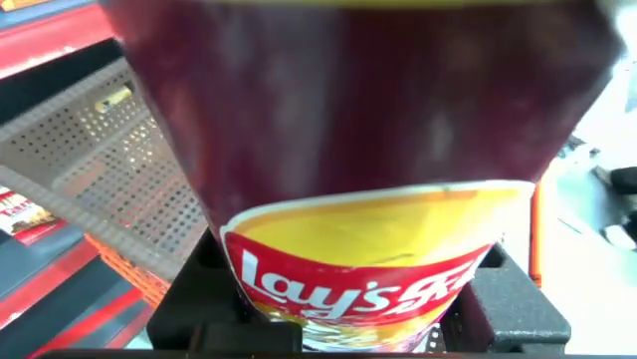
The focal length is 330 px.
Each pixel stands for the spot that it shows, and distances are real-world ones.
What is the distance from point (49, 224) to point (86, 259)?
0.308 ft

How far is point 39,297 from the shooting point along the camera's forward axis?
1.932ft

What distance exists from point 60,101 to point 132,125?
9.1 cm

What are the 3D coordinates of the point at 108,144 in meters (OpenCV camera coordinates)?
(-0.293, -0.049, 0.457)

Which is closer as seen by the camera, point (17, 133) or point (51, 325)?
point (17, 133)

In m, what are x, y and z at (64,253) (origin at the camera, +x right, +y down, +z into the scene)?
(-0.489, 0.145, 0.626)

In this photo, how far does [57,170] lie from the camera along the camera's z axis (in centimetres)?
41.0

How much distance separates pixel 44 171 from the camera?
1.304 feet

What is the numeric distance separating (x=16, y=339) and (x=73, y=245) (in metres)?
0.20

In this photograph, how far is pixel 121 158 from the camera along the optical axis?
17.94 inches

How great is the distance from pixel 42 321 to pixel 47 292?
111 mm

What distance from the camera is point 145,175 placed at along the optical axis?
0.45 meters

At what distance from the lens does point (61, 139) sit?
16.13 inches

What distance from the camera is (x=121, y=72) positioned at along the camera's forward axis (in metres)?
0.47

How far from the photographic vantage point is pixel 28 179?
1.253 ft

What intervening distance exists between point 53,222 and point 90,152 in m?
0.30

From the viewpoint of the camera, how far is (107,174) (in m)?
0.44

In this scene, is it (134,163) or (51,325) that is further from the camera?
(51,325)

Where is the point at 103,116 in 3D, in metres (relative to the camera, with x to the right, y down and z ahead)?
(-0.296, -0.087, 0.449)

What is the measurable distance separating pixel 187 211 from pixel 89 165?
0.15m
